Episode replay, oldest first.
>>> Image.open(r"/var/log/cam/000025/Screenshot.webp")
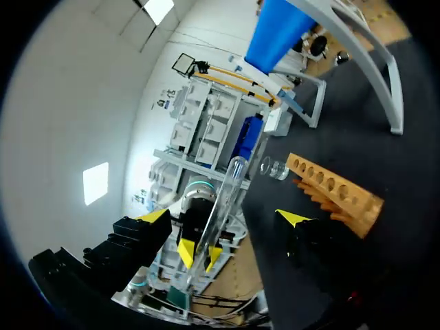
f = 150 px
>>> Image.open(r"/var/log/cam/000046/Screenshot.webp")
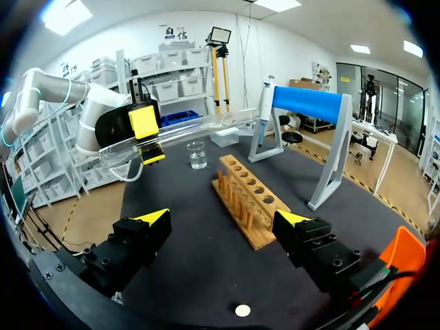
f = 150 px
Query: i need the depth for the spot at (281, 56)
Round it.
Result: About 2.5m.
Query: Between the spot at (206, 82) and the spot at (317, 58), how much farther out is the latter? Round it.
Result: About 0.9m.
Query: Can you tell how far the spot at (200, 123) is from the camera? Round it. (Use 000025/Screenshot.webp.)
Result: About 2.2m.
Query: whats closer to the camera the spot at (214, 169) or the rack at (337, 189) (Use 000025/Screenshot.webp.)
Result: The rack at (337, 189).
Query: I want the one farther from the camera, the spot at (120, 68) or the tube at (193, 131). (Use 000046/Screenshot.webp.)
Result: The spot at (120, 68).
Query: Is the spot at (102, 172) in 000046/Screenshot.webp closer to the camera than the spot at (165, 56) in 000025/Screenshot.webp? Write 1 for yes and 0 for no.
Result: 1
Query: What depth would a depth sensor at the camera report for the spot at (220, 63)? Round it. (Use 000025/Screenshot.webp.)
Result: About 2.1m.
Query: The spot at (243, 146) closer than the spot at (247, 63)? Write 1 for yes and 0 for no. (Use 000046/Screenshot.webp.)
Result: 1
